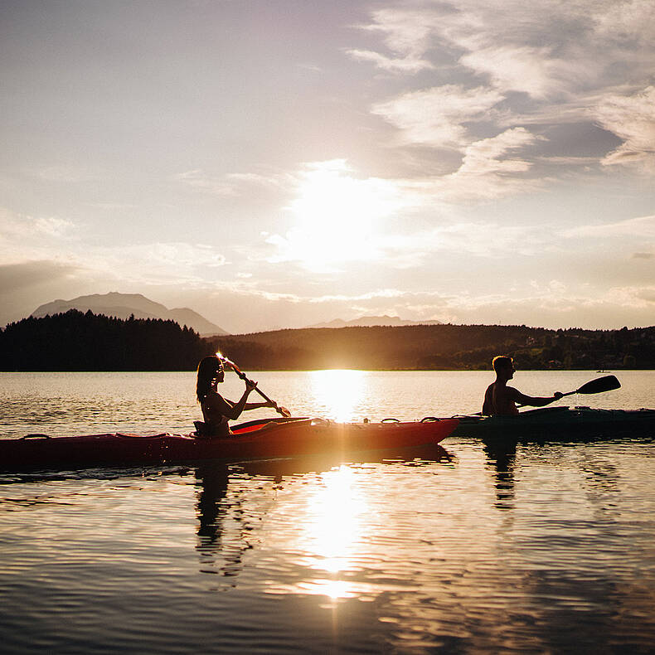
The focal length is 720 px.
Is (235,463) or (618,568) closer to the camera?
(618,568)

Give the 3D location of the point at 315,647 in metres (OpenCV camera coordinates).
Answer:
(-0.10, 2.56, 5.72)

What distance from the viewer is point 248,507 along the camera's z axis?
12.0m

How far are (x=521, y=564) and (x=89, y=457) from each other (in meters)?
10.0

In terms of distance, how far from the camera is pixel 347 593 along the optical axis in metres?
7.07

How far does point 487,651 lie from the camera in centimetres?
563

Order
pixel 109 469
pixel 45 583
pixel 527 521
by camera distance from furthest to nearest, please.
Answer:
1. pixel 109 469
2. pixel 527 521
3. pixel 45 583

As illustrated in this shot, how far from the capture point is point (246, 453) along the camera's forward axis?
16453 mm

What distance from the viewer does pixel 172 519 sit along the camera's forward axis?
10773 mm

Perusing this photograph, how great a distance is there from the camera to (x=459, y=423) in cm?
2072

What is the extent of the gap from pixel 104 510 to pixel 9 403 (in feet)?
116

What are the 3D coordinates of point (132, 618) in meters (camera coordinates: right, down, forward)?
(-1.74, 2.59, 6.40)

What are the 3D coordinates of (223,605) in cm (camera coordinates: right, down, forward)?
(-98, 261, 674)

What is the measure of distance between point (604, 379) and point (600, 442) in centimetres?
190

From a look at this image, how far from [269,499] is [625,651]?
778cm

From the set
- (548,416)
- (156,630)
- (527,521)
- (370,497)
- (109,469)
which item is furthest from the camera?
(548,416)

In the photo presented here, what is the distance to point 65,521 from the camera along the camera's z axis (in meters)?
10.4

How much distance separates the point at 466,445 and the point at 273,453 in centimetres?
708

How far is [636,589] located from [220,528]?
555 cm

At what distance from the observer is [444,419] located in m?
19.2

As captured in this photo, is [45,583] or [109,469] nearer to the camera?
[45,583]

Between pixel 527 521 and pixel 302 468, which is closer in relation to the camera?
pixel 527 521

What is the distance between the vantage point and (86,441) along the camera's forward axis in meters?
15.2
